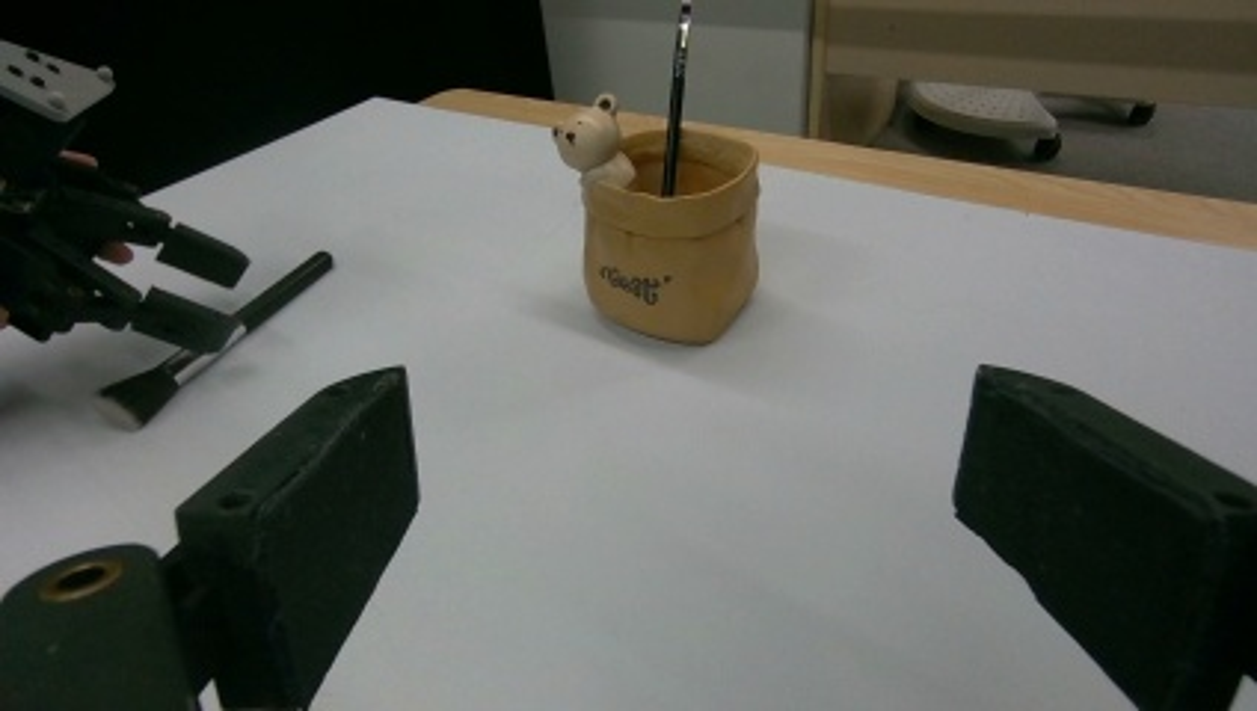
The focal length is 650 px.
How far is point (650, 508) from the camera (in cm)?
23.5
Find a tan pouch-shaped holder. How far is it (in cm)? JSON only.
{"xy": [671, 253], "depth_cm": 26.9}
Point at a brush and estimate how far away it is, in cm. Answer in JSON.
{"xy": [283, 294], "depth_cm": 37.0}
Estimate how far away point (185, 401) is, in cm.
31.5
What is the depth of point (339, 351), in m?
0.331
